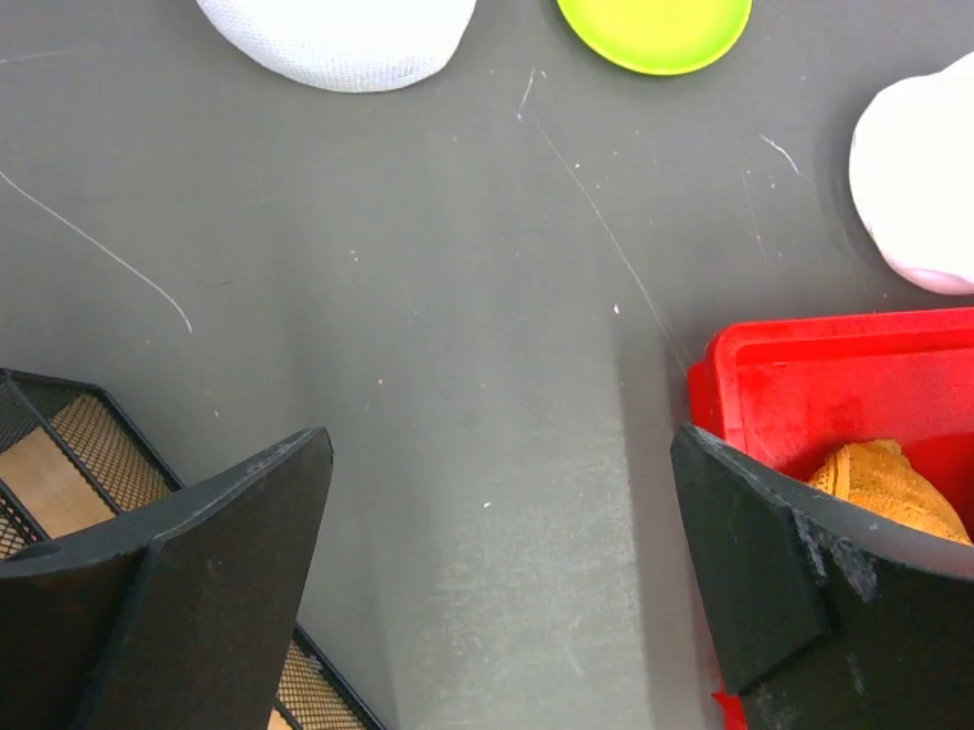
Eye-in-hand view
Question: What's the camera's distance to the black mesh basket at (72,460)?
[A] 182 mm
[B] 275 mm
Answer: B

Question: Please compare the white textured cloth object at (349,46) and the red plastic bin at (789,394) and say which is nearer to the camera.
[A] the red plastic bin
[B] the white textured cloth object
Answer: B

